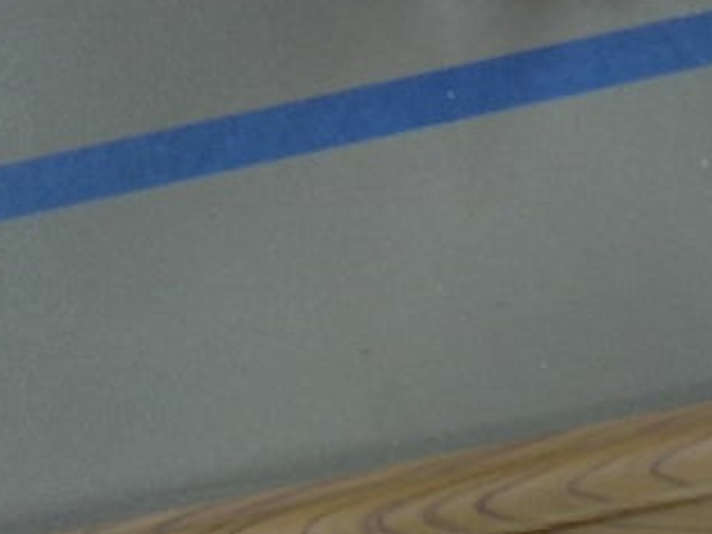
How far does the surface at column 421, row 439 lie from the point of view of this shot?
0.175 m
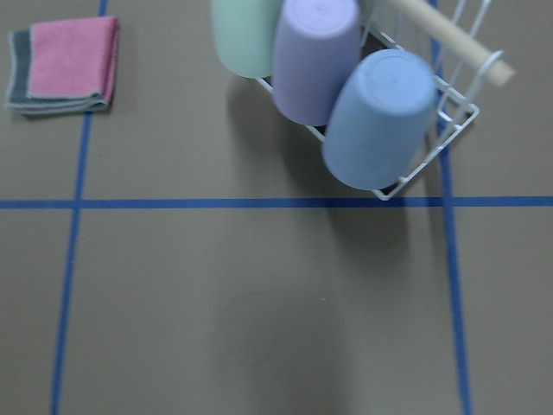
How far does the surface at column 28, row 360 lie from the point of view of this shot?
0.410 m
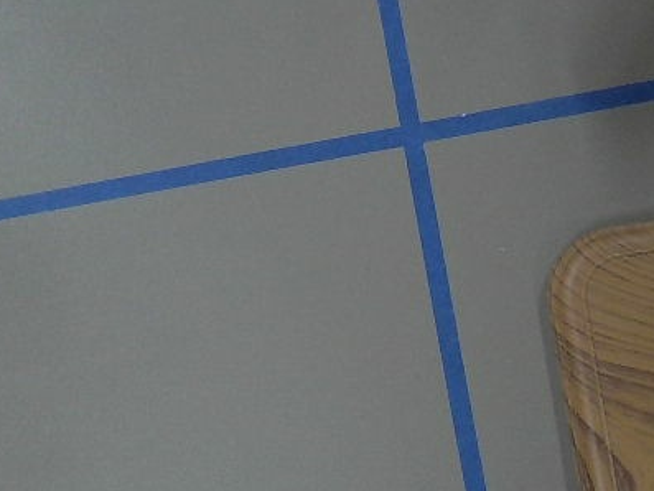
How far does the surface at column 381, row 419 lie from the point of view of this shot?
0.368 m
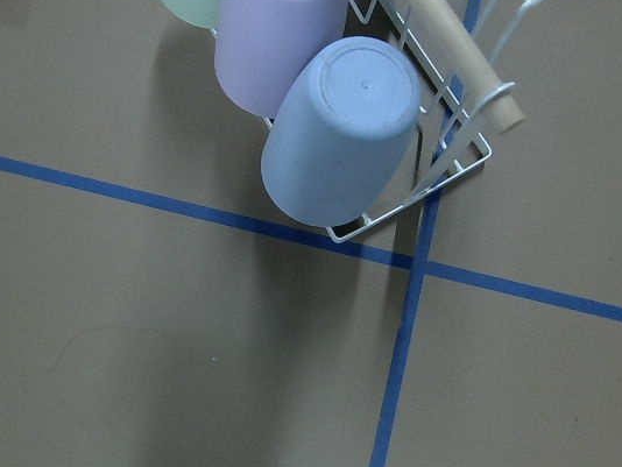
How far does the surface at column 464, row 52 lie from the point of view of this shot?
0.230 m
